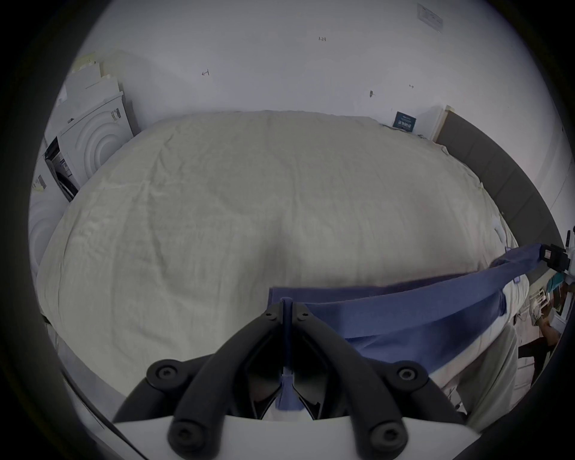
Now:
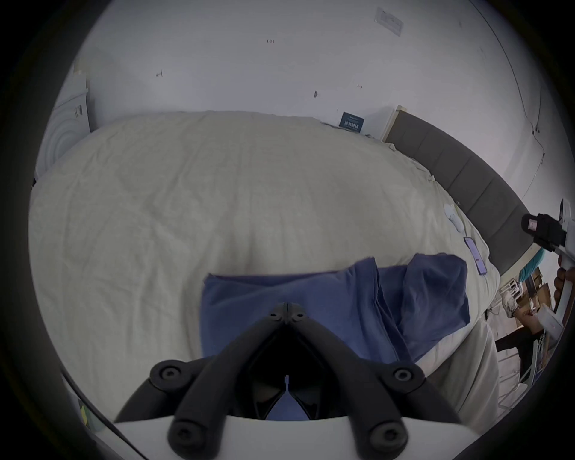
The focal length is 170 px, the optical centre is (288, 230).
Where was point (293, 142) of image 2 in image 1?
[373, 155]
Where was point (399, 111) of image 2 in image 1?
[448, 112]
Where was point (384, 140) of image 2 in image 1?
[434, 141]
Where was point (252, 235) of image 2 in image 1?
[382, 261]
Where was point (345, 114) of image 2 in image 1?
[398, 114]
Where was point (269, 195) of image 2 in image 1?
[382, 221]
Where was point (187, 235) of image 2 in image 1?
[336, 266]
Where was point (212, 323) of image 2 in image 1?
[380, 335]
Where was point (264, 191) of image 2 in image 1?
[377, 218]
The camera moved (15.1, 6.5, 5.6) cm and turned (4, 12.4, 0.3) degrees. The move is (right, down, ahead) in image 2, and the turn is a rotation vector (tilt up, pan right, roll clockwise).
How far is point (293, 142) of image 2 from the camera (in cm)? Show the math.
Match in image 1: (373, 155)
Lens distortion: too large to triangulate
Estimated depth ≈ 49.0 cm
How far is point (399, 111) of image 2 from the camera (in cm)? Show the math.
Match in image 1: (448, 112)
Lens distortion: too large to triangulate
Estimated depth ≈ 81.8 cm
